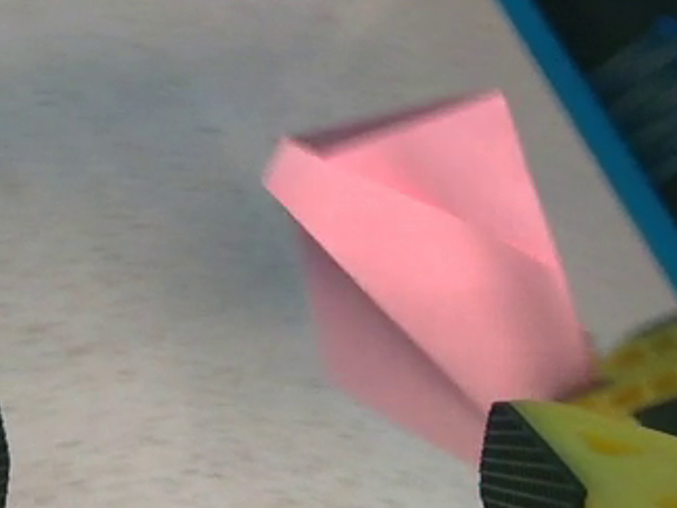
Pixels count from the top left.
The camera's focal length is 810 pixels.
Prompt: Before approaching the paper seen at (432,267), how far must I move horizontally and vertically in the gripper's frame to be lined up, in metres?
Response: 0.06 metres to the right; 0.08 metres down

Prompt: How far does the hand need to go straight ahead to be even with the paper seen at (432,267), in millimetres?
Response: Around 141 millimetres

